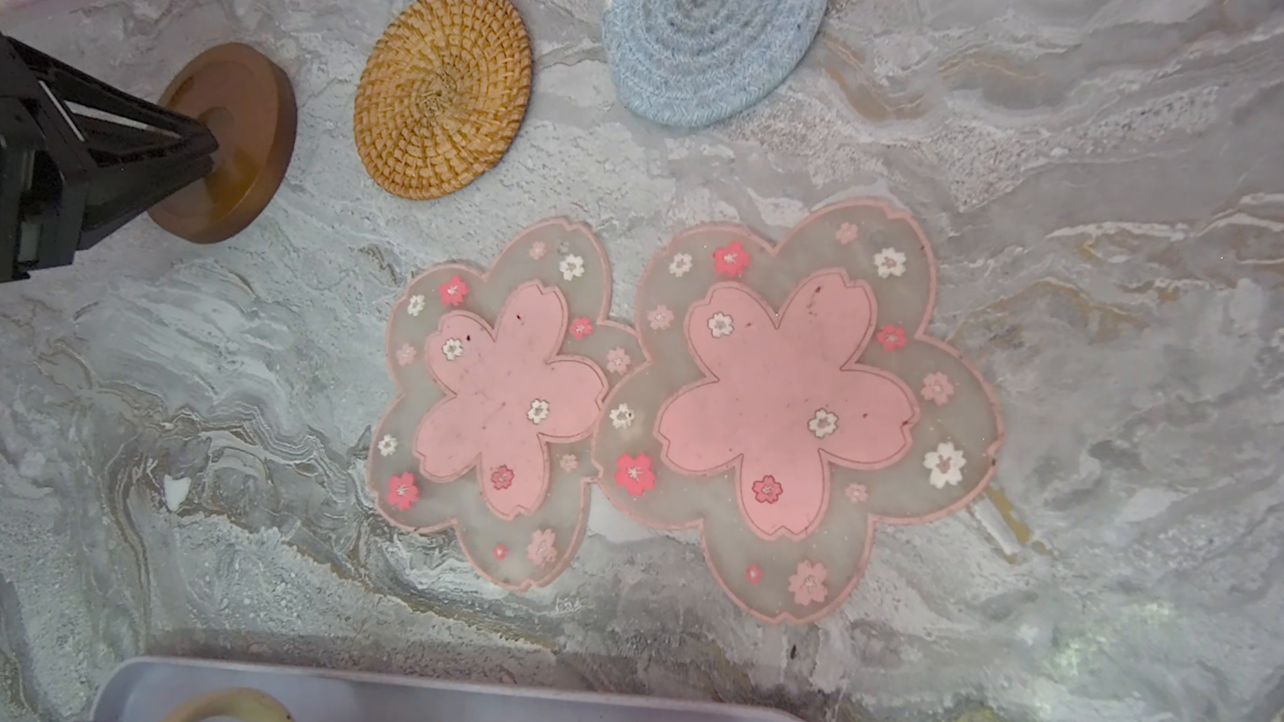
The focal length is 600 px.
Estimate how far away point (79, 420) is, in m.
0.356
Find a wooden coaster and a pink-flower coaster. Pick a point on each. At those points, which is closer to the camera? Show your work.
Wooden coaster: at (448, 74), depth ≈ 30.1 cm
Pink-flower coaster: at (800, 423), depth ≈ 23.0 cm
Depths: 23.0 < 30.1
Closer to the camera: pink-flower coaster
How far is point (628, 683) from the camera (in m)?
0.237
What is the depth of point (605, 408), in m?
0.250
